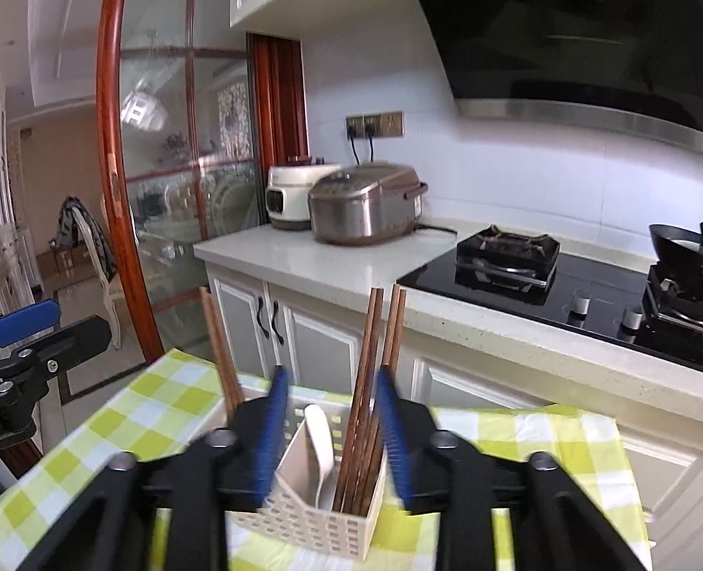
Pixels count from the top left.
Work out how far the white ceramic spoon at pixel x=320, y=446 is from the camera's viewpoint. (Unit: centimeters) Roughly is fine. 25
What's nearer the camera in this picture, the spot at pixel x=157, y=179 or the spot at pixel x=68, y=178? spot at pixel x=157, y=179
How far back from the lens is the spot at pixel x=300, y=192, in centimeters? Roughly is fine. 105
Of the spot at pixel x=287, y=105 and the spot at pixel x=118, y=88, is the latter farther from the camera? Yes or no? no
